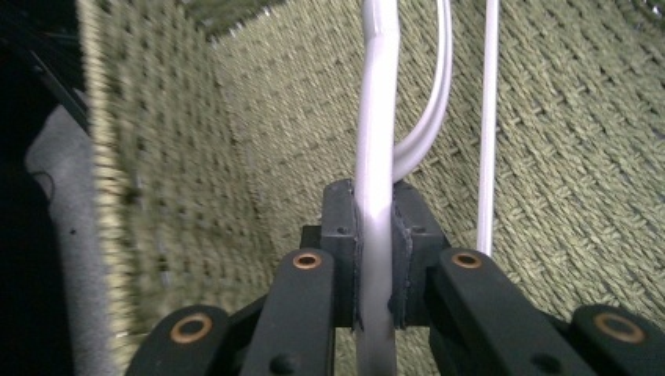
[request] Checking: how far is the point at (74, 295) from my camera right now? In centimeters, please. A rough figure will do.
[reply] 104 centimeters
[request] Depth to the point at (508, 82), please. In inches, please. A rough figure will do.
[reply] 8 inches
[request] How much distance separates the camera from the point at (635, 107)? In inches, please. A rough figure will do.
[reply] 7 inches
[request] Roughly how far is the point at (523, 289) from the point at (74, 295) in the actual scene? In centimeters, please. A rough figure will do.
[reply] 128 centimeters
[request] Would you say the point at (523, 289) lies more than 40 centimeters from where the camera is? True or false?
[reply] false
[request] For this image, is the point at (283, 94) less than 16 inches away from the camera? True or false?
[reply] true
